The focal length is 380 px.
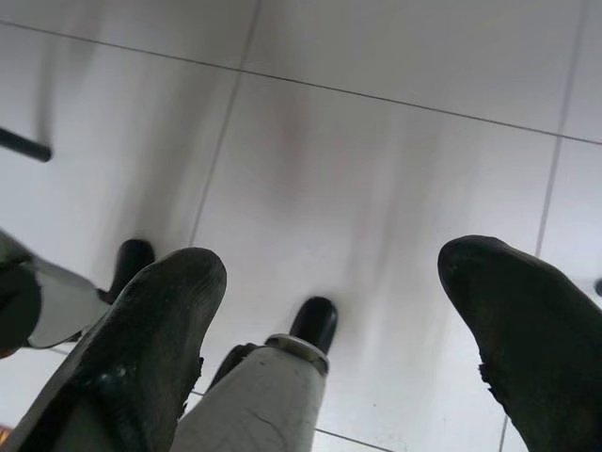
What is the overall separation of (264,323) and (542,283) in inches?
21.81

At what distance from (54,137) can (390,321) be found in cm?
67.9

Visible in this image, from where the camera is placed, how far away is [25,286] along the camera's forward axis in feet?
1.085

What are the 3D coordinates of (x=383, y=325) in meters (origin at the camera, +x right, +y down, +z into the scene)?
(0.127, 0.161, 0.582)

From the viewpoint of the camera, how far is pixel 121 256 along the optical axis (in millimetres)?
612

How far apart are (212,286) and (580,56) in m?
0.769

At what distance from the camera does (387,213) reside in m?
0.603

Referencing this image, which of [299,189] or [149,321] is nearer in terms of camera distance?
[149,321]

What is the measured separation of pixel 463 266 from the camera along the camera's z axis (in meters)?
0.090

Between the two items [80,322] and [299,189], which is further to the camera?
[299,189]

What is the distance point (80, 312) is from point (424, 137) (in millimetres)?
538

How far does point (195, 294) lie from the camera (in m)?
0.081

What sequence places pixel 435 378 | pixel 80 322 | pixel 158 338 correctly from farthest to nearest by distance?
1. pixel 435 378
2. pixel 80 322
3. pixel 158 338

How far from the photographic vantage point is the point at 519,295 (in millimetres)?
72

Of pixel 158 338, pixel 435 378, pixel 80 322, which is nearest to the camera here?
pixel 158 338

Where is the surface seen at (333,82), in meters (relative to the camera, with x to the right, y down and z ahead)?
(0.056, -0.235, 0.645)

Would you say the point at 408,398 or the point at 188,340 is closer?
the point at 188,340

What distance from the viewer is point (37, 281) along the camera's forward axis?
34.5cm

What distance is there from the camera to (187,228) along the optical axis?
628mm

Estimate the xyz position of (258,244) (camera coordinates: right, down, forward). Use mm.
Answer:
(-68, 38, 615)

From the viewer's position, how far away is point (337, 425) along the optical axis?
0.571m

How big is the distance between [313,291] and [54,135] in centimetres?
55.7

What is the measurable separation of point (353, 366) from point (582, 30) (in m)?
0.665
